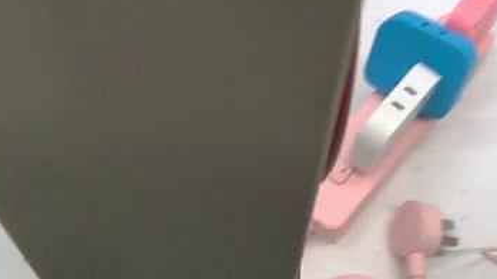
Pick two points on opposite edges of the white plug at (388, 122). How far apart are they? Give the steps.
Actual size ≈ 7.4 cm
Endpoints: (353, 167), (430, 69)
Size in the image = sqrt((430 - 353)^2 + (167 - 69)^2) = 125 px
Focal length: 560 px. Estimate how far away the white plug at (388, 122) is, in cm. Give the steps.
Distance = focal length * actual size / size in the image = 560 * 7.4 / 125 = 33.2 cm
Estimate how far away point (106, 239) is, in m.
0.062
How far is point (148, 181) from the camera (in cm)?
5.5
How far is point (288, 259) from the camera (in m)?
0.068
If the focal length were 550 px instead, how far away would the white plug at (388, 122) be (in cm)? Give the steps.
Distance = focal length * actual size / size in the image = 550 * 7.4 / 125 = 32.6 cm
